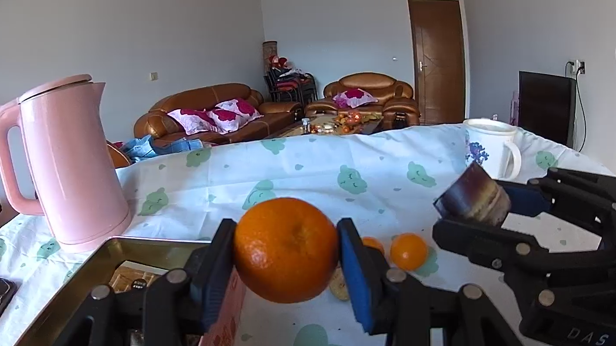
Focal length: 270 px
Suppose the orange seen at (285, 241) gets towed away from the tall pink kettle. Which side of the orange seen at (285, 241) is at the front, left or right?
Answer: right
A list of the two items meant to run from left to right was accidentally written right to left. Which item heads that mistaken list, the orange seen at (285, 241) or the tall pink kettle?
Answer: the orange
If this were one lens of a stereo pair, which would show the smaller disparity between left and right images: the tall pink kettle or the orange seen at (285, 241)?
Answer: the tall pink kettle
